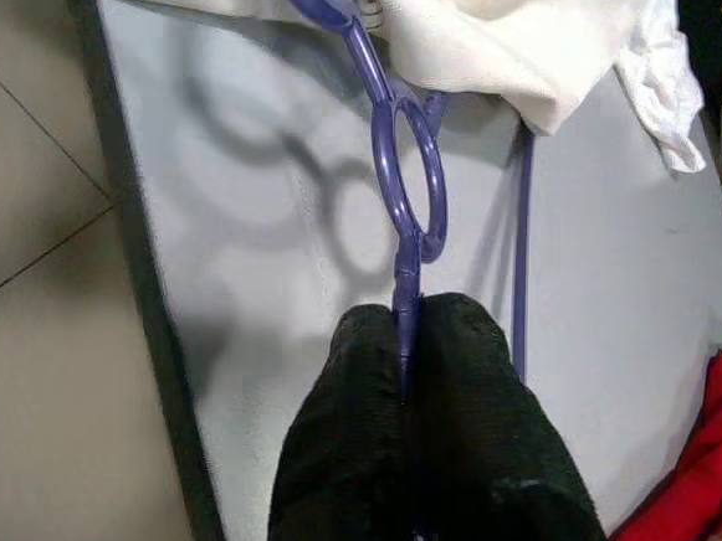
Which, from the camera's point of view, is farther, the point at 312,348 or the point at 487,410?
the point at 312,348

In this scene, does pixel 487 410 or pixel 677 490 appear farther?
pixel 677 490

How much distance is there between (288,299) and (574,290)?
0.175 meters

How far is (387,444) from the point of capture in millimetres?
61

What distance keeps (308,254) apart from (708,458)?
295 millimetres

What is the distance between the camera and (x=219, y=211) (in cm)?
12.2

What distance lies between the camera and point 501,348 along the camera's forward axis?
78 mm

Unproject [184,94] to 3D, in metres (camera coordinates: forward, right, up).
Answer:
(0.122, -0.043, 0.043)

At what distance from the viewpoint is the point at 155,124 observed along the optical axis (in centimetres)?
11.5

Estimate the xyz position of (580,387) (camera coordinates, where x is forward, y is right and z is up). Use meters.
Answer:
(0.231, 0.102, -0.055)

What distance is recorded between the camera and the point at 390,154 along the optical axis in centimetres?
11.8

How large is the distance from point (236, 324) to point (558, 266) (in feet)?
0.584

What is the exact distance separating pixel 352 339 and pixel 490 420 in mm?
26

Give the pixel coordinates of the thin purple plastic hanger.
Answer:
(408, 187)

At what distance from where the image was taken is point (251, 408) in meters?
0.116

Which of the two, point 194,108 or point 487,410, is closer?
point 487,410

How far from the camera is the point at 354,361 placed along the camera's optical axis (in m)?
0.072

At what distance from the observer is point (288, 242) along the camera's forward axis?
13.4 cm
